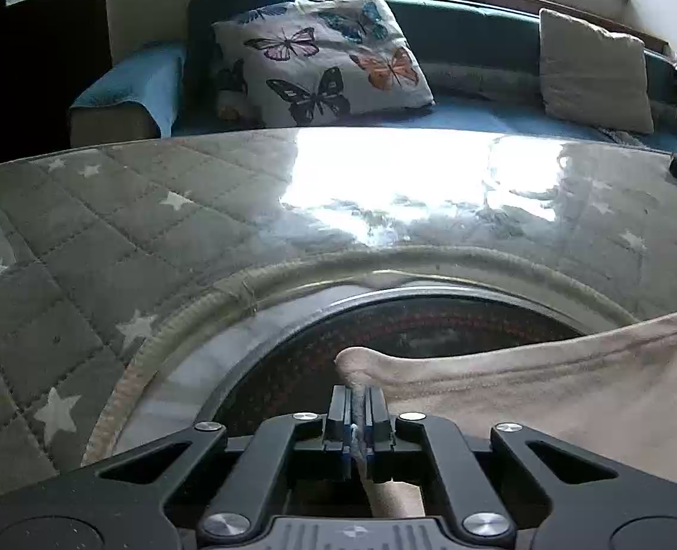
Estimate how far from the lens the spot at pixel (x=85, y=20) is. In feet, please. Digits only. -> 4.8
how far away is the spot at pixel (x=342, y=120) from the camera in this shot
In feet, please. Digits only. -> 4.2
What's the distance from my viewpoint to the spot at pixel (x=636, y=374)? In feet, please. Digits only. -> 0.6
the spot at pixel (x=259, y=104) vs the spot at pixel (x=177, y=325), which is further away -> spot at pixel (x=259, y=104)
